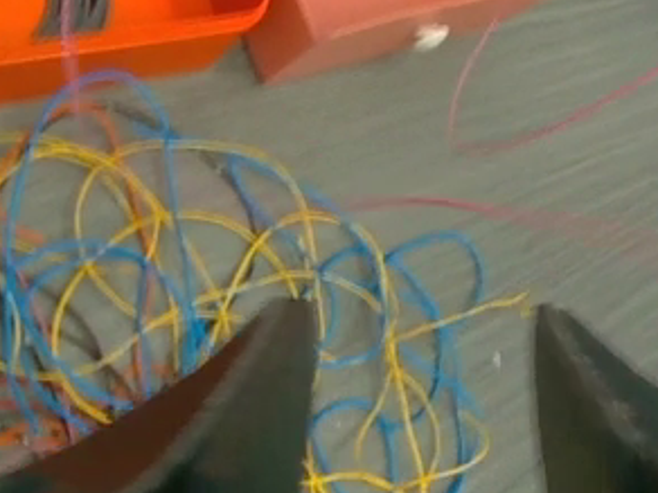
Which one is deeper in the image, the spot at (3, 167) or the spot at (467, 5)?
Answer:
spot at (467, 5)
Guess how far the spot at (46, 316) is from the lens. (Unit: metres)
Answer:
0.375
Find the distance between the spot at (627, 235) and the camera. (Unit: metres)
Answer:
0.582
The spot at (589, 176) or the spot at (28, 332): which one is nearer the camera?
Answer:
spot at (28, 332)
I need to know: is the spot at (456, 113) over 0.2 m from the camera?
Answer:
yep
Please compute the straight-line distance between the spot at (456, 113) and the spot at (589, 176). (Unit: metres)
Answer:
0.115
